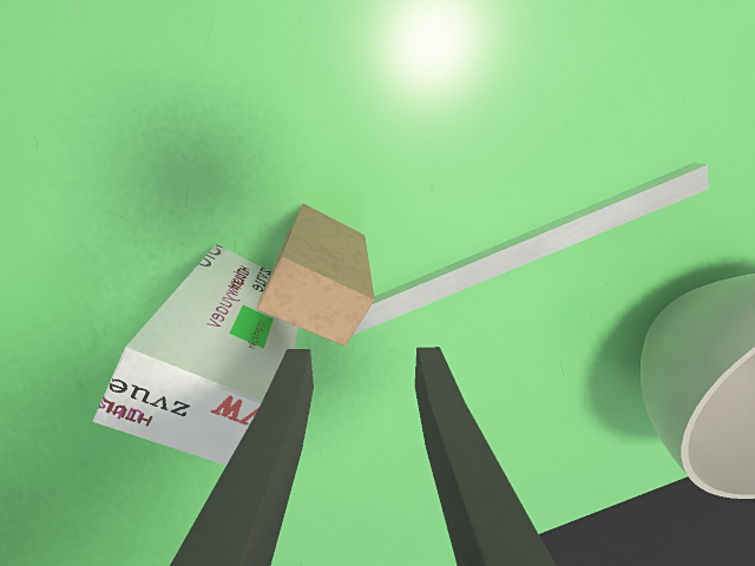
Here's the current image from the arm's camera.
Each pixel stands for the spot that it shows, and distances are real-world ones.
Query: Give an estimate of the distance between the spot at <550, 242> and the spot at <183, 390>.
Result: 183 mm
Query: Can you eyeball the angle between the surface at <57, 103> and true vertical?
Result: 90 deg
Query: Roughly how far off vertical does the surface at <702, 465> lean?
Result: 9 deg
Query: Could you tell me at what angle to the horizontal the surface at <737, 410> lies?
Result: 61 deg
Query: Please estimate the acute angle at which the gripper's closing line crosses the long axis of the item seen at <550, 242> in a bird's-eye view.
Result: 23 deg
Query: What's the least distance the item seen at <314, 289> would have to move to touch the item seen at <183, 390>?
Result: 20 mm
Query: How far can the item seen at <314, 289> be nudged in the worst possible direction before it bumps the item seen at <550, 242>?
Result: 23 mm
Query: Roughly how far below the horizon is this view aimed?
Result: 64 deg
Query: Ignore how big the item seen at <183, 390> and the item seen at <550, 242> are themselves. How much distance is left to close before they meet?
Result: 25 mm
